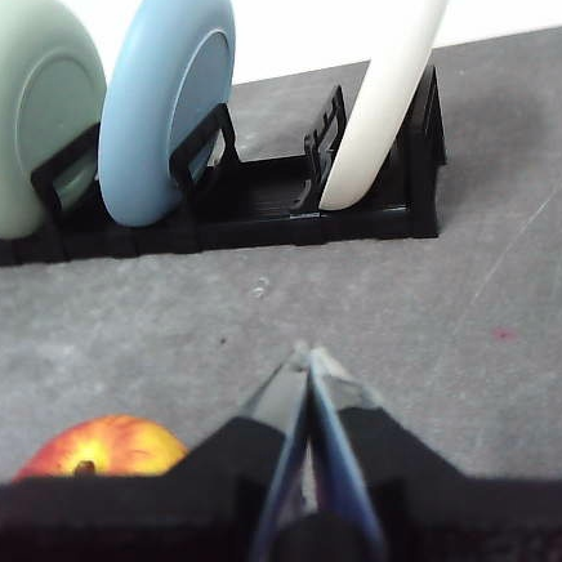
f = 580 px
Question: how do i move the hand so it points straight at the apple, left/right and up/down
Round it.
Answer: Left by 0.08 meters, then down by 0.07 meters.

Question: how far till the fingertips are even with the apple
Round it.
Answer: Approx. 0.06 meters.

